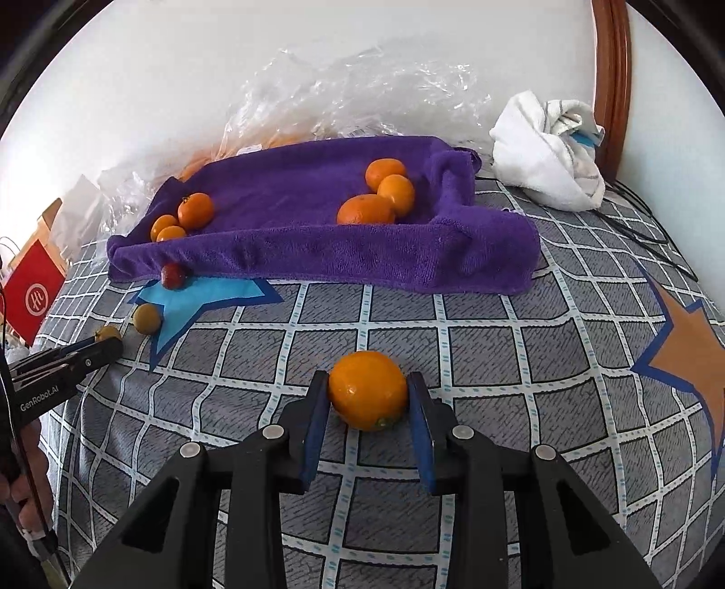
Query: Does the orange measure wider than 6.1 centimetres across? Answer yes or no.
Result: No
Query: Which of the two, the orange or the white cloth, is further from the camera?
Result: white cloth
